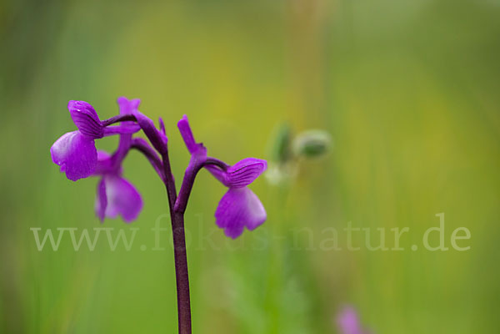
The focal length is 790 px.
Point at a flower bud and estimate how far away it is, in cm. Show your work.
Pixel: (312, 144)
Opposite edges: (292, 148), (331, 139)
Size in pixels = √((331 - 292)² + (148 - 139)²) = 40 px
Real size ≈ 1.2 cm
Depth = focal length · real size / size in pixels = 790 · 1.2 / 40 = 23.7 cm
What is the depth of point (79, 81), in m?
0.240
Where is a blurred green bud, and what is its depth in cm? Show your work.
Pixel: (282, 144)
Opposite edges: (278, 162), (285, 123)
Size in pixels = √((285 - 278)² + (162 - 123)²) = 40 px
Real size ≈ 1.2 cm
Depth = focal length · real size / size in pixels = 790 · 1.2 / 40 = 23.7 cm
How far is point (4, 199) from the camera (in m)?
0.222
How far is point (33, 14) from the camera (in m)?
0.228
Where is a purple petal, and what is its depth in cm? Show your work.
Pixel: (239, 211)
Opposite edges: (217, 225), (259, 199)
Size in pixels = √((259 - 217)² + (225 - 199)²) = 49 px
Real size ≈ 1.0 cm
Depth = focal length · real size / size in pixels = 790 · 1.0 / 49 = 16.1 cm
